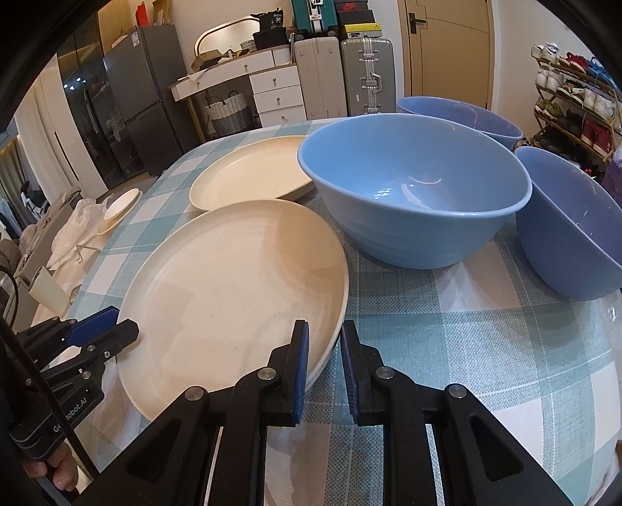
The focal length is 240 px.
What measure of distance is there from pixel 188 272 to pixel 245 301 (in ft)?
0.240

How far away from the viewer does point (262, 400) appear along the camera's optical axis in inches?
2.61

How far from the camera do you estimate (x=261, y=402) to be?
0.211 ft

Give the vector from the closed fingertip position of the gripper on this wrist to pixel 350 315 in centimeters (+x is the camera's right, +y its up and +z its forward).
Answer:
(2.0, 0.2, 4.9)

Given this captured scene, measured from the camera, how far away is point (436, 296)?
178 millimetres

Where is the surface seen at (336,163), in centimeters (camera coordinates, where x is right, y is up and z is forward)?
(1.3, 9.9, 20.7)

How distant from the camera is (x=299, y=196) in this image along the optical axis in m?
0.264

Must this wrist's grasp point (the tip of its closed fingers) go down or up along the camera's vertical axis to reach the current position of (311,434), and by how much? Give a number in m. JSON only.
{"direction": "down", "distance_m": 0.070}

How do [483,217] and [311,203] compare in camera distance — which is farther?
[311,203]

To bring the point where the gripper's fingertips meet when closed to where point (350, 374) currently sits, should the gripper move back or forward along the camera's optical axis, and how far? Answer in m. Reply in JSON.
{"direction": "back", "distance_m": 0.048}

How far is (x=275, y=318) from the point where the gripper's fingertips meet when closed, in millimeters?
61

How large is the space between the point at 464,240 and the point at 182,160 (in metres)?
0.618

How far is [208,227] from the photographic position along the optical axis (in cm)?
22.8

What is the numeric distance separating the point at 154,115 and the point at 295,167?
2.203 m

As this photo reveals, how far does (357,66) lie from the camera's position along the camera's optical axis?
125.3 centimetres

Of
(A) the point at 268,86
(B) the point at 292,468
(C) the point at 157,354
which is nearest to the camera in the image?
(B) the point at 292,468

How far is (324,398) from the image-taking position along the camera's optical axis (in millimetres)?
142

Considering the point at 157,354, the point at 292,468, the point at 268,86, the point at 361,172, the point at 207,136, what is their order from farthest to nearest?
the point at 207,136 → the point at 268,86 → the point at 361,172 → the point at 157,354 → the point at 292,468

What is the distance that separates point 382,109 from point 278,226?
1861 mm

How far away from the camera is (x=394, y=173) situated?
235mm

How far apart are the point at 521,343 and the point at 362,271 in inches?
6.12

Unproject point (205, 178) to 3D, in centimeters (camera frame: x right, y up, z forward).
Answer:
(-19.0, 14.8, 33.3)

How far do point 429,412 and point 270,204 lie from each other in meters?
0.212

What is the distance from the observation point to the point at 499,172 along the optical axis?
0.148 m

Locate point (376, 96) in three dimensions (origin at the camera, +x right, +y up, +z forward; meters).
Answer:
(0.416, 1.330, 1.440)

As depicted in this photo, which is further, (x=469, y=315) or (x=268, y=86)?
(x=268, y=86)

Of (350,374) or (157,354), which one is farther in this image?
(157,354)
